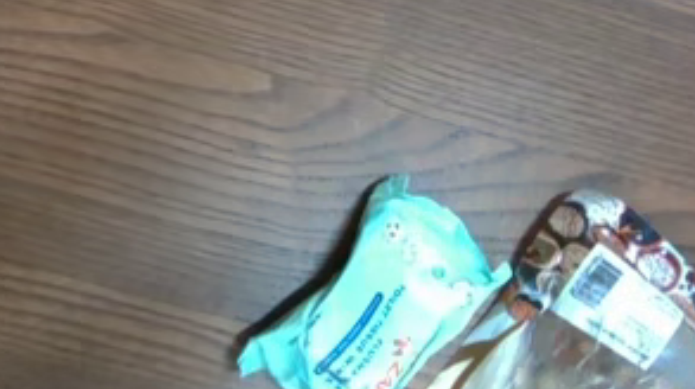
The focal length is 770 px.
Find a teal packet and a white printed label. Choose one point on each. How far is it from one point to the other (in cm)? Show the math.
Teal packet: at (352, 342), depth ≈ 35.2 cm
White printed label: at (608, 302), depth ≈ 35.3 cm
Gap across the image ≈ 12.0 cm
Depth gap = 35.3 - 35.2 = 0.1 cm
Distance = sqrt(gap across the image^2 + depth gap^2) = sqrt(12.0^2 + 0.1^2) = 12.0 cm
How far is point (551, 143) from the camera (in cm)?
39.4
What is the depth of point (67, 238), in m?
0.377
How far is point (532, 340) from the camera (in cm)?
36.9
